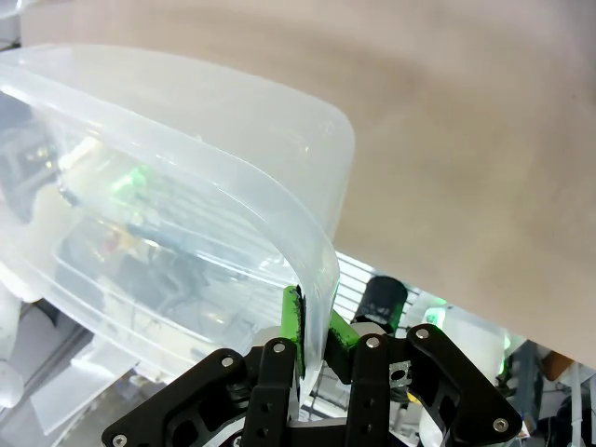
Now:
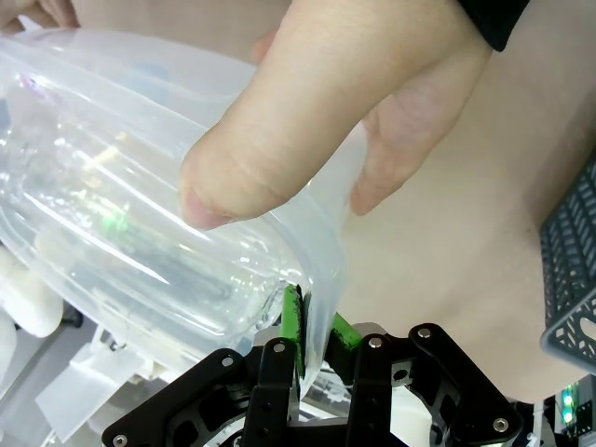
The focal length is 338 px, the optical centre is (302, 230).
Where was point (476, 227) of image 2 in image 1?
[543, 88]
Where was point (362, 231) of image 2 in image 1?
[416, 107]
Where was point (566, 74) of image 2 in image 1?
out of view
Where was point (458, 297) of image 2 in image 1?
[533, 194]
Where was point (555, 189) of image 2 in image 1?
out of view
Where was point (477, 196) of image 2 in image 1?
[537, 48]
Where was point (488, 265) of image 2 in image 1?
[562, 141]
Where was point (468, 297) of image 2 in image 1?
[545, 192]
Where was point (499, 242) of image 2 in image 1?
[570, 107]
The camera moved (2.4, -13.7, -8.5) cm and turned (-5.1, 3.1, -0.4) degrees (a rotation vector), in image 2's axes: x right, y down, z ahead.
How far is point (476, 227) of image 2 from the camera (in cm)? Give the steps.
In image 1: (543, 88)
Lens distortion: too large to triangulate
Depth by eye ≈ 30.3 cm
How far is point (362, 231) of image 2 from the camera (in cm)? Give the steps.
In image 1: (416, 107)
Lens distortion: too large to triangulate
Depth by eye ≈ 36.0 cm
